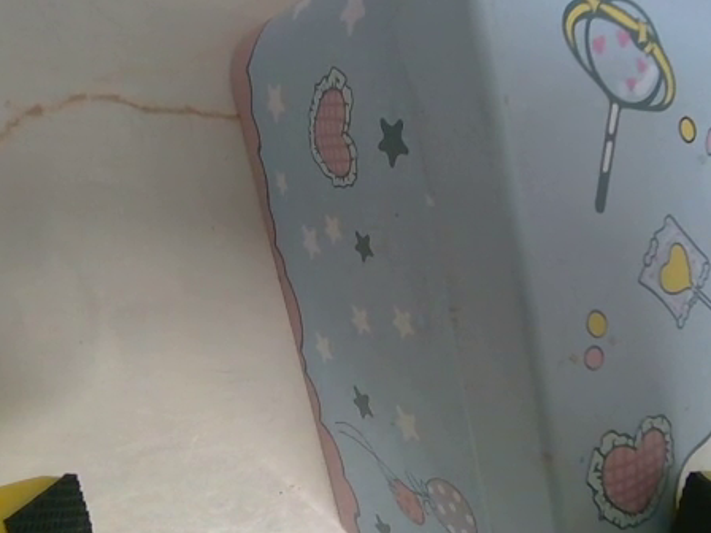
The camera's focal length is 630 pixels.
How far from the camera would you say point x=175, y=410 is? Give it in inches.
4.9 inches
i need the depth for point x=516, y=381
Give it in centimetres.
7.4 centimetres
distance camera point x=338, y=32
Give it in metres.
0.087 metres
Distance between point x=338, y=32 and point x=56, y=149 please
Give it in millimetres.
58 millimetres
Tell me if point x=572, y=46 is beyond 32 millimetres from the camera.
yep
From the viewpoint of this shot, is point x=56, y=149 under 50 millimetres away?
nope
